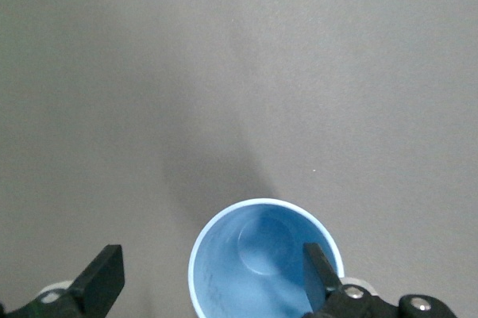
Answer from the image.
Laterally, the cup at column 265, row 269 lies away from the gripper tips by 36 millimetres to the right.
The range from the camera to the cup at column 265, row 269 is 248 millimetres.
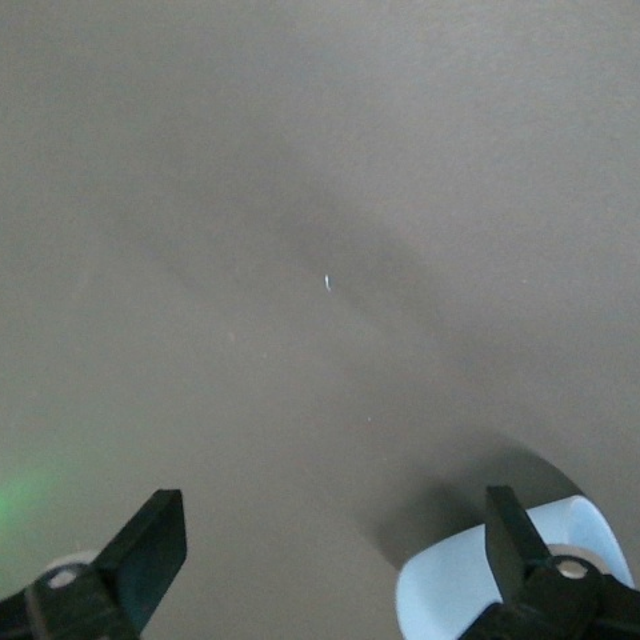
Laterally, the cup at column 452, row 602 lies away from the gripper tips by 52 millimetres to the right.
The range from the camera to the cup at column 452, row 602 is 259 millimetres.
